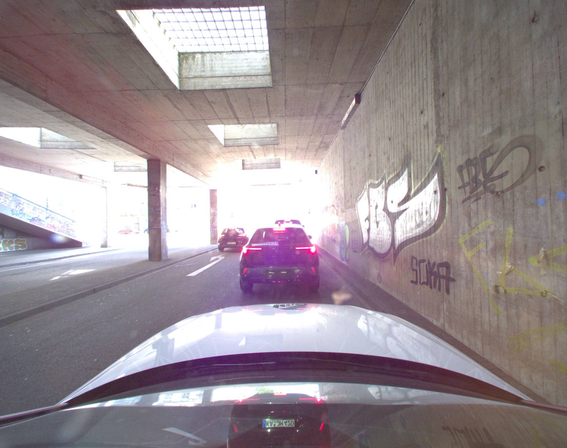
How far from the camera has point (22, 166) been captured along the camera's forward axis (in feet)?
35.0

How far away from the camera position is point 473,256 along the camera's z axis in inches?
92.3

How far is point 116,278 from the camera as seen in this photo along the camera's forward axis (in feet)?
18.9

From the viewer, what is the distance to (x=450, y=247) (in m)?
2.66

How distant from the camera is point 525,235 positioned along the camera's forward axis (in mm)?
1830

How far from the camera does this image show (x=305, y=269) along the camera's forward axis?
14.7 feet

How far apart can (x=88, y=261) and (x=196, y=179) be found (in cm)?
627

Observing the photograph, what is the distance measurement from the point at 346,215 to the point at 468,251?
15.8ft

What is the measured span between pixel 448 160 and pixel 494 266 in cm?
132

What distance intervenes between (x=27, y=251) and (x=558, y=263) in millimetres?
21640

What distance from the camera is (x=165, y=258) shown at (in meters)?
8.78

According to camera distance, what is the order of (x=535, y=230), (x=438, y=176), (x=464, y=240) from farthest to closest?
(x=438, y=176) > (x=464, y=240) > (x=535, y=230)

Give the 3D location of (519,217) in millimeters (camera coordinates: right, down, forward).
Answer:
(2054, -49, 1880)

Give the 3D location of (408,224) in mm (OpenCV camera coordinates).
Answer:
(2035, 21, 3580)

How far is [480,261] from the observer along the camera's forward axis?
2.26 m

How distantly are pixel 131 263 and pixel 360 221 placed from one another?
844 centimetres

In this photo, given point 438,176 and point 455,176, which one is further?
point 438,176

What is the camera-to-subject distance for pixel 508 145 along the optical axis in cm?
196

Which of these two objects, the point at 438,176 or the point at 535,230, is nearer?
the point at 535,230

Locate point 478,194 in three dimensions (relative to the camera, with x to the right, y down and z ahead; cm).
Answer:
(204, -30, 227)

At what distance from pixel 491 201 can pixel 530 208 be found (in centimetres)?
37

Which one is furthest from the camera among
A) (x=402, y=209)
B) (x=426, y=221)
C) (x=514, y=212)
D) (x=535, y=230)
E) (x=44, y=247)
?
(x=44, y=247)

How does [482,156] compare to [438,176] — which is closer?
[482,156]
